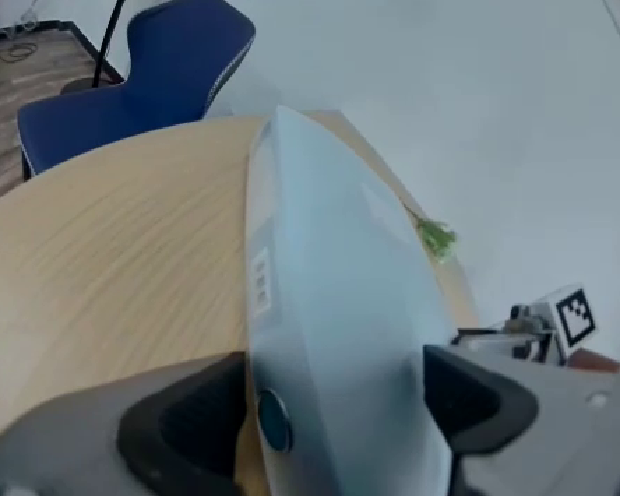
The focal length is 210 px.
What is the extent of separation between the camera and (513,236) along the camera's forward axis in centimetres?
82.2

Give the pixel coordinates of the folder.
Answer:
(342, 312)

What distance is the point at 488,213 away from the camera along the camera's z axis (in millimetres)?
813

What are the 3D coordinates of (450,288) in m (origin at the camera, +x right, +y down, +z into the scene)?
(0.498, 0.146, 0.649)

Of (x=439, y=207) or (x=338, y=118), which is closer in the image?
(x=338, y=118)

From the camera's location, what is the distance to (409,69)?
0.608m

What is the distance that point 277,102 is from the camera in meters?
0.831

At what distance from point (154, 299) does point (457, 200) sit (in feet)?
3.590

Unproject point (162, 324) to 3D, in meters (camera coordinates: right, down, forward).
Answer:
(-0.097, 0.050, 0.120)

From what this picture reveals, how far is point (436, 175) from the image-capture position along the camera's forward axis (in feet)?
2.656

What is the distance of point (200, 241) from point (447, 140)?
3.159 ft

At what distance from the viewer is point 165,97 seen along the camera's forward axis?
486 millimetres

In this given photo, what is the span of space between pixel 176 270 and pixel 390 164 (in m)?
0.925

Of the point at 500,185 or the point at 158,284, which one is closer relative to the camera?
the point at 158,284

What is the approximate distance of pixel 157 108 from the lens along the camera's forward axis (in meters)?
0.510

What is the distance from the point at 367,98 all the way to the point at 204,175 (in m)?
0.818

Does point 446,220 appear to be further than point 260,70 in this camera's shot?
Yes

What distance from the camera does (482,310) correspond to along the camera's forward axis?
45.55 inches
